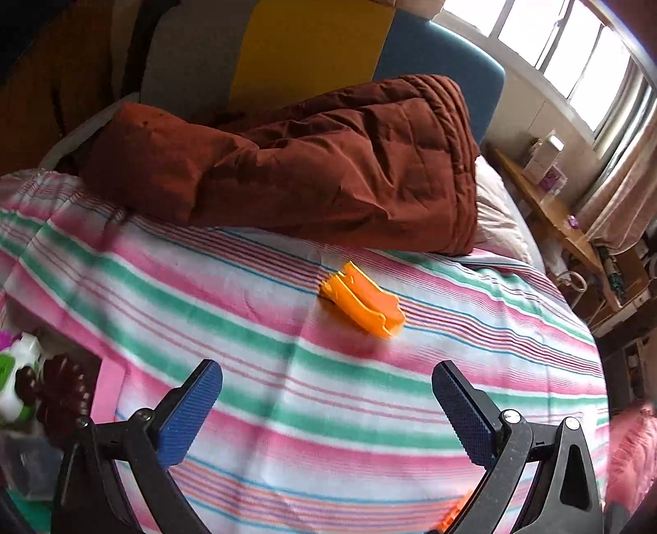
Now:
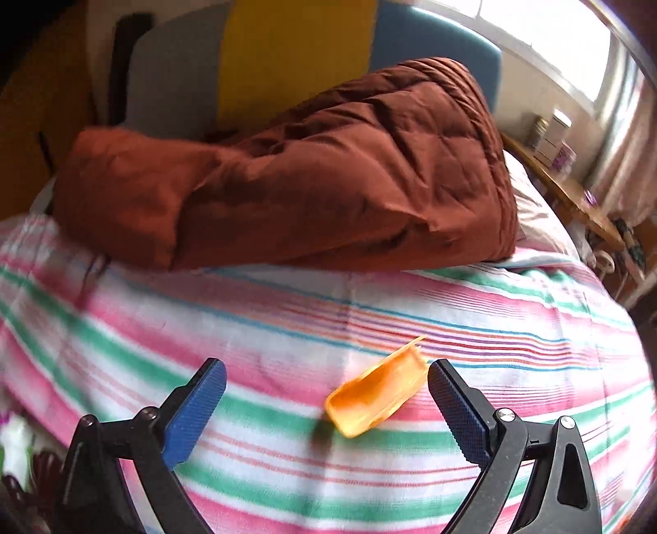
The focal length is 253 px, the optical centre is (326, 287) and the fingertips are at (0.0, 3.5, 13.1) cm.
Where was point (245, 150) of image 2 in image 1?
[254, 140]
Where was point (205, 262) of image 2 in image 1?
[216, 221]
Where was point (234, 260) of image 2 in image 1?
[237, 222]
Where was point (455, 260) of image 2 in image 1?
[408, 246]
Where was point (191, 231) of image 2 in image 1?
[208, 197]
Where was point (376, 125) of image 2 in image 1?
[362, 132]
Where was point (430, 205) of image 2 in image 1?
[392, 200]
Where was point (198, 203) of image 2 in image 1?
[216, 177]
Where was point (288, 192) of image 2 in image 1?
[284, 178]
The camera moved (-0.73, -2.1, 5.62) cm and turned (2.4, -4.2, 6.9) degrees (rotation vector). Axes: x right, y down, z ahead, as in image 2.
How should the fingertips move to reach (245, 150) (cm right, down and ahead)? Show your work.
In image 1: (254, 140)
Lens distortion: too large to triangulate
Depth by eye ≈ 22.7 cm
Right of the camera ≈ -8.5 cm
Down from the camera ≈ -14.4 cm
Offset = (right, down, depth) - fingertips = (-8.5, -14.4, 22.7) - (0.0, 3.5, 13.1) = (-8.5, -17.9, 9.6) cm
Between the fingers? no
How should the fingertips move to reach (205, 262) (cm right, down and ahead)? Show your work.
In image 1: (216, 221)
Lens distortion: too large to triangulate
Depth by eye ≈ 16.0 cm
Right of the camera ≈ -8.3 cm
Down from the camera ≈ -1.7 cm
Offset = (right, down, depth) - fingertips = (-8.3, -1.7, 16.0) - (0.0, 3.5, 13.1) = (-8.3, -5.2, 2.9) cm
Between the fingers? no
